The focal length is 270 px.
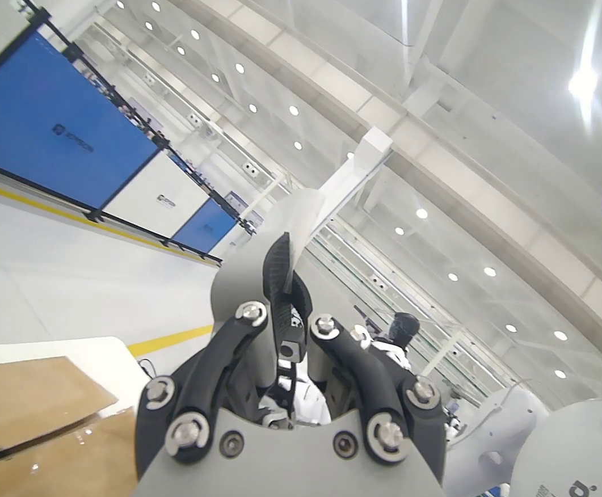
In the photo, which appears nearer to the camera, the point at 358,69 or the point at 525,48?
the point at 525,48

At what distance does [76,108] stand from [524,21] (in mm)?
7741

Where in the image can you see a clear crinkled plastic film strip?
[306, 208]

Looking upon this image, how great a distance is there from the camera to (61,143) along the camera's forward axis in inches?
78.67

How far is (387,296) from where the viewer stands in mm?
9816

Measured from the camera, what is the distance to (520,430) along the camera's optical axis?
1.295ft

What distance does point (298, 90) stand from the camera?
857.4 cm

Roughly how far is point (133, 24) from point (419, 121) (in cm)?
1050.3

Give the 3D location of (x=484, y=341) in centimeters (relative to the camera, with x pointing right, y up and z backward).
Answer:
(603.0, -307.2, -885.8)

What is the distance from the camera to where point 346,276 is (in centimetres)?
1007.2

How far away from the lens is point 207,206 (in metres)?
4.157

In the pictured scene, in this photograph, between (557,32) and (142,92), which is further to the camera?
(142,92)

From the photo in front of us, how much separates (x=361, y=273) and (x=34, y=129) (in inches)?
371.59

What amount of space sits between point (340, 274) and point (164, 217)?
24.542 feet

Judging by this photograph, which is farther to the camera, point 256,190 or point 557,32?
point 256,190

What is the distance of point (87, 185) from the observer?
2.409 m

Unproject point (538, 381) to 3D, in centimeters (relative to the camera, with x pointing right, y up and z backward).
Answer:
(711.6, -398.8, -779.8)

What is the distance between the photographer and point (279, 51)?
7963mm
